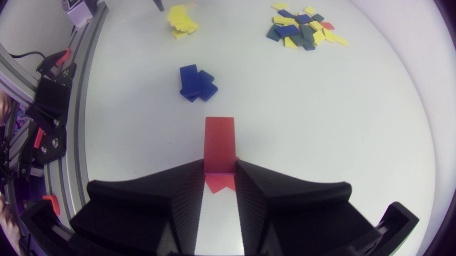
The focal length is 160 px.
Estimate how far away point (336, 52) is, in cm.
23.2
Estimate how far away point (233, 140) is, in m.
0.13
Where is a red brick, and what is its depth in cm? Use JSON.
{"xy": [219, 138], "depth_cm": 13.3}
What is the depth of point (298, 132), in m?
0.18
